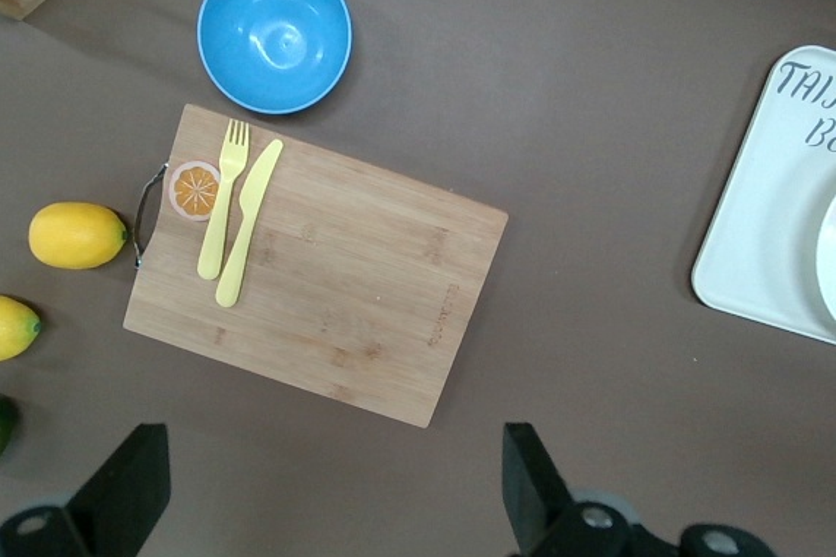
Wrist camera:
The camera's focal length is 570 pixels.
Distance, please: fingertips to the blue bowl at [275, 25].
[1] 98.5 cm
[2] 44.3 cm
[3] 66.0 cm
[2]
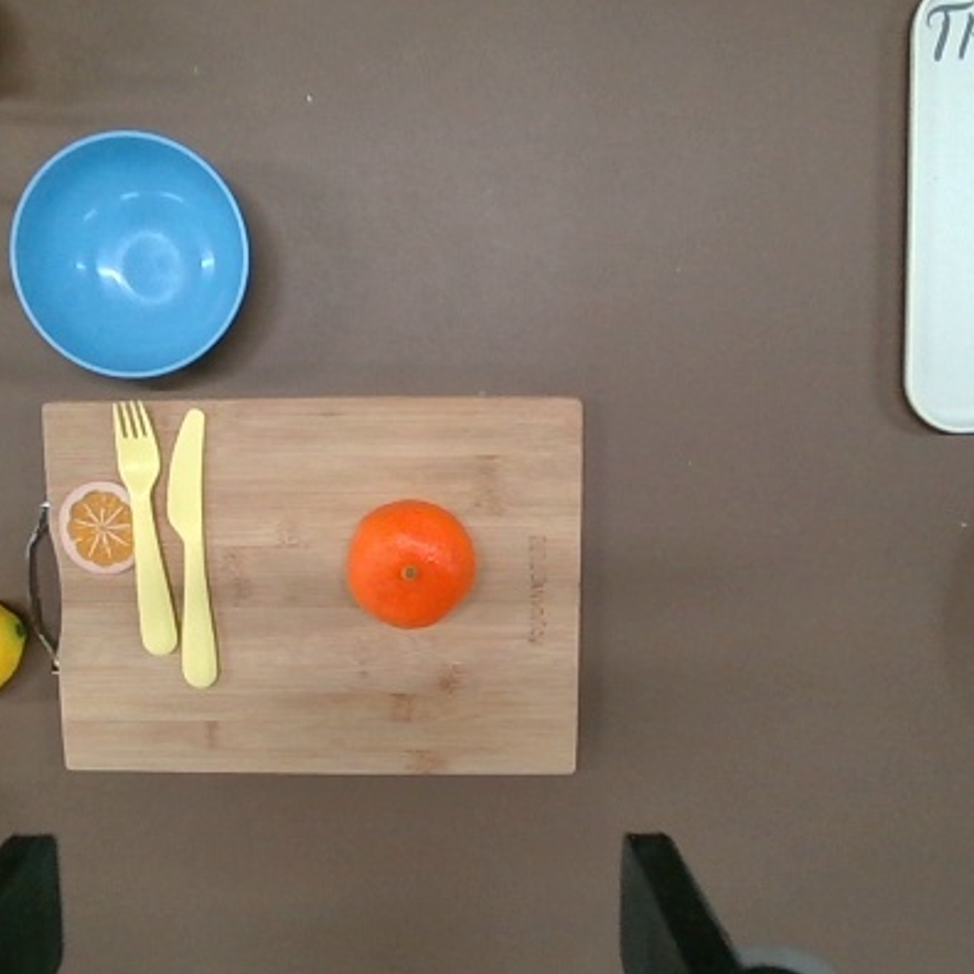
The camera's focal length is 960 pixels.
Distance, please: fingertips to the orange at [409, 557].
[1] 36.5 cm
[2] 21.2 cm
[1]
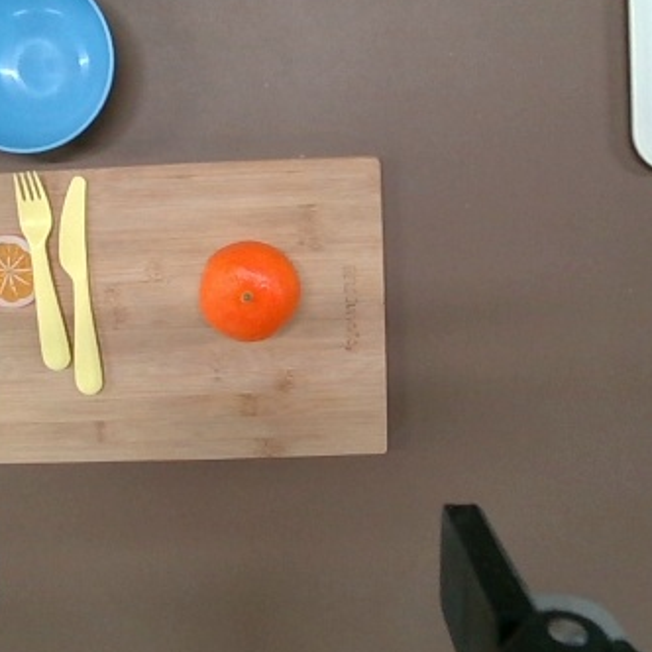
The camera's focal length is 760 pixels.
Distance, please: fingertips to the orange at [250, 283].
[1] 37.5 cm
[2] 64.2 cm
[1]
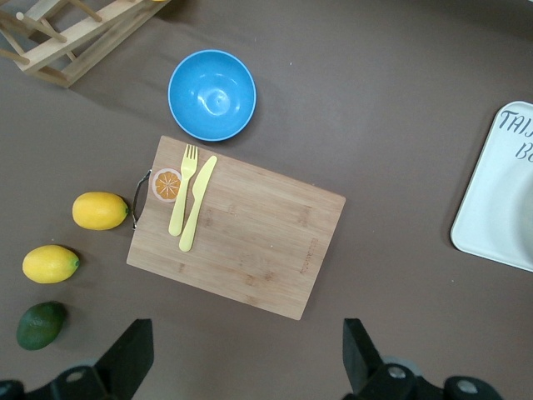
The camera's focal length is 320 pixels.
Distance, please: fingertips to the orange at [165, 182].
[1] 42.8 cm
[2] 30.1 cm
[1]
